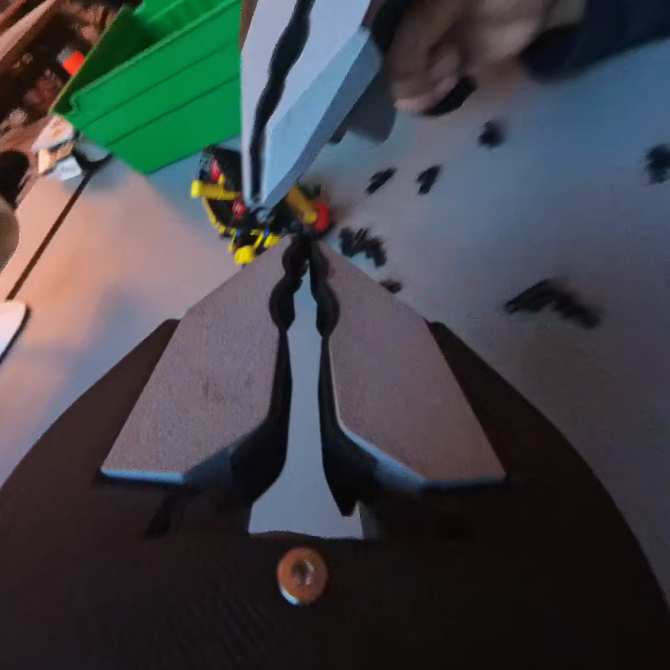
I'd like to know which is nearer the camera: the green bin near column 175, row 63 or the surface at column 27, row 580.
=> The surface at column 27, row 580 is the nearer one.
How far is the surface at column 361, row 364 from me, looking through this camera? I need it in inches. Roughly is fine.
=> 3 inches.
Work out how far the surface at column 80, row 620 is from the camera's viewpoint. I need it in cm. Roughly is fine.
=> I'd estimate 5 centimeters.
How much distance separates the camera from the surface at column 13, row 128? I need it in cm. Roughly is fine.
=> I'd estimate 386 centimeters.
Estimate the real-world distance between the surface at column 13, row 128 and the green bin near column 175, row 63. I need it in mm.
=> I get 5130 millimeters.
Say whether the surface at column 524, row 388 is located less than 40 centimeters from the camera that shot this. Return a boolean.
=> true
